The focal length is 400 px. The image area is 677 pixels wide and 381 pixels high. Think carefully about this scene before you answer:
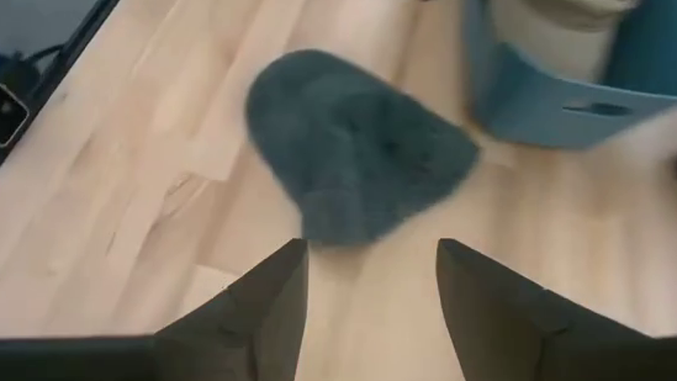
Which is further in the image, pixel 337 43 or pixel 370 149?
pixel 337 43

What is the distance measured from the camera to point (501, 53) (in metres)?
0.36

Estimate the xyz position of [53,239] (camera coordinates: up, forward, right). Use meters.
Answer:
(-0.042, 0.338, -0.242)

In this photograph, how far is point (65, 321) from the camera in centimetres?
31.4

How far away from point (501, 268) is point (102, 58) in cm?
46.2

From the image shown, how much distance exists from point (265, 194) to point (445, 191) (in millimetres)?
171

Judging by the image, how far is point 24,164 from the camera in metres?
0.36

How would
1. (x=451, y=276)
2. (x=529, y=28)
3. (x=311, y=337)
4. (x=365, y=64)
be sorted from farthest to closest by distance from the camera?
(x=365, y=64), (x=529, y=28), (x=311, y=337), (x=451, y=276)

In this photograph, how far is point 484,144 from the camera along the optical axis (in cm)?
42.5

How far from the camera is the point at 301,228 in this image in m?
0.36

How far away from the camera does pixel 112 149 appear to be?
376 mm

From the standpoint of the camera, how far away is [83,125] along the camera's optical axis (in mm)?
383

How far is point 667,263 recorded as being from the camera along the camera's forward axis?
394mm

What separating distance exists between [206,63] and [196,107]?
0.189 feet

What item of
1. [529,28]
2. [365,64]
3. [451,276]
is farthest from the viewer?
[365,64]

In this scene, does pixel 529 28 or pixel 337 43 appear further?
pixel 337 43

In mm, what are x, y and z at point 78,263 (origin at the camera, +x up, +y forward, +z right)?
(-61, 333, -217)

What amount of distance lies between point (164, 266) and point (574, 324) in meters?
0.34

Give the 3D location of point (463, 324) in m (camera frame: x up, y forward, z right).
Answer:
(-0.030, 0.089, 0.028)

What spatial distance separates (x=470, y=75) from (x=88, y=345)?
475mm

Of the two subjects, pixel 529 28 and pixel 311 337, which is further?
pixel 529 28

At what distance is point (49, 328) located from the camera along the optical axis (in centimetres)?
31.1

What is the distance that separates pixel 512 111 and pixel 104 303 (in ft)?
1.30
